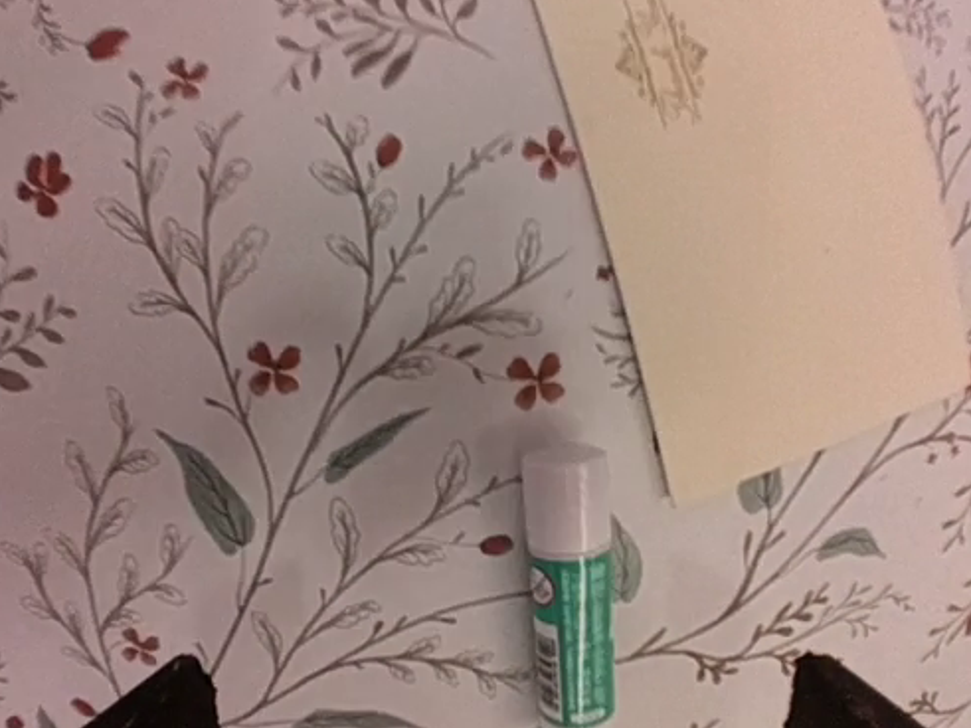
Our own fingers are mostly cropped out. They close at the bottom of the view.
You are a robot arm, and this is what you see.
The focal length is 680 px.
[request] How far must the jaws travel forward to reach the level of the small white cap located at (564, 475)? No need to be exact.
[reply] 2 inches
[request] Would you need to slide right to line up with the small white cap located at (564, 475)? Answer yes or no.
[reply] Yes
